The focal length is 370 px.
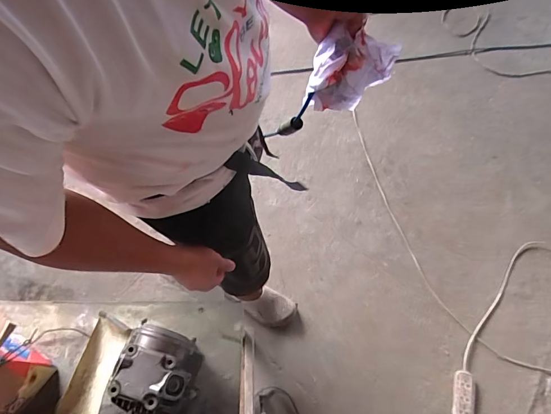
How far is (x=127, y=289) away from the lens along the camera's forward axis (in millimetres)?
1315

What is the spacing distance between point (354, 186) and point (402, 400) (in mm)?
764

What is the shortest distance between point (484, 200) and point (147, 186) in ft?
4.601

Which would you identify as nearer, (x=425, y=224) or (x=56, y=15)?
(x=56, y=15)

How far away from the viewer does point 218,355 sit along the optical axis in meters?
0.669

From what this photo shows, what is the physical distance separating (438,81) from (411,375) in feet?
4.192

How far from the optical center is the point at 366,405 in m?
1.134

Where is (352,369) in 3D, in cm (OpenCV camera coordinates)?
(24.5, 51.8, 118.4)

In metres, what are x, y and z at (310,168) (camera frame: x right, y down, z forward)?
(0.144, -0.160, 1.541)

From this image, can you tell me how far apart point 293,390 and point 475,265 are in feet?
2.532

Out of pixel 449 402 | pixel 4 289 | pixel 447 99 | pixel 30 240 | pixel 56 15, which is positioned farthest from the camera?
pixel 447 99

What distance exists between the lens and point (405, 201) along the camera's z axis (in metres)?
1.454

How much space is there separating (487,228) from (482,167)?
30.1 centimetres

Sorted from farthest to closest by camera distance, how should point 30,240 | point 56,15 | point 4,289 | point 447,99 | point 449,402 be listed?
1. point 447,99
2. point 4,289
3. point 449,402
4. point 30,240
5. point 56,15

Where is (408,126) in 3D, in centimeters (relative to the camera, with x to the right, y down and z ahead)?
(58.5, -35.5, 163.0)

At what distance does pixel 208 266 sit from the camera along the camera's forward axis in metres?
0.592

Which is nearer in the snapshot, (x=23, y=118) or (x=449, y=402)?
(x=23, y=118)

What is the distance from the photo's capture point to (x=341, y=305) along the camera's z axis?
4.176ft

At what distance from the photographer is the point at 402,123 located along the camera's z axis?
1643 mm

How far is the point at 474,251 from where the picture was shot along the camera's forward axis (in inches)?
53.37

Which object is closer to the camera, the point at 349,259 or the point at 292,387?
the point at 292,387

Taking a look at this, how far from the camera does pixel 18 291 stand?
132.1cm

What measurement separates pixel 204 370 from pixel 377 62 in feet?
2.049
